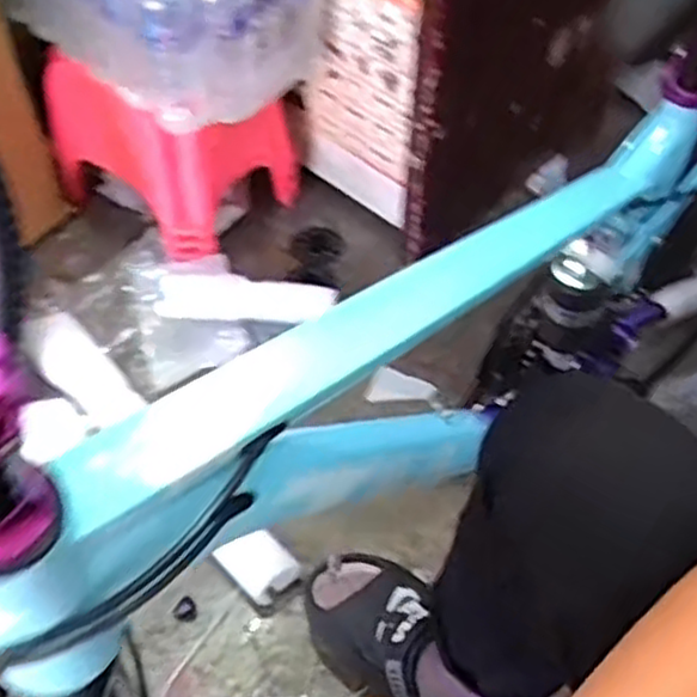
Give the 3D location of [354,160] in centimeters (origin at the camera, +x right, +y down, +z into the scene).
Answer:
(0.9, -26.6, 122.3)

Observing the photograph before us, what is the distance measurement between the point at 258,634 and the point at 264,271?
52.5cm

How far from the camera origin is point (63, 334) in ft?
3.441

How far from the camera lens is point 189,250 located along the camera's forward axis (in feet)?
3.790

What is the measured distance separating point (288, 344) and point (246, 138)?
0.782 metres

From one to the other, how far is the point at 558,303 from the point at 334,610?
39.4cm

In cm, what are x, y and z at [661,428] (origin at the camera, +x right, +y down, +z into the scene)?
(16.4, 4.2, 44.8)

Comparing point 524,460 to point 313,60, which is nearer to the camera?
point 524,460

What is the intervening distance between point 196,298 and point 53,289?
0.204m

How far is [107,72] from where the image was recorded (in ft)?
3.295

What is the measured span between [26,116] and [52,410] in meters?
0.393

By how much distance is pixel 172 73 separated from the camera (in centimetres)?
95.0

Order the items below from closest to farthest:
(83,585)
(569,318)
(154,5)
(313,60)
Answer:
(83,585) < (569,318) < (154,5) < (313,60)

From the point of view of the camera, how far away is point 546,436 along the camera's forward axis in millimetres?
448

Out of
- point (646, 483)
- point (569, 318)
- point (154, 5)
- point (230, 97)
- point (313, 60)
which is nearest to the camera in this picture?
point (646, 483)

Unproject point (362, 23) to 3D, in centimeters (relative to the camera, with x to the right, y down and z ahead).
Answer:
(1.7, -39.1, 103.5)

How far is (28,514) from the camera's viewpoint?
325 millimetres

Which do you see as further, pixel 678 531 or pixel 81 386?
pixel 81 386

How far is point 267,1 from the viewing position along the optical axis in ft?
3.141

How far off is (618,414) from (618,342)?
0.474 m

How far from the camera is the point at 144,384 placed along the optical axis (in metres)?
1.066

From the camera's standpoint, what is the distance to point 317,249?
1276 mm
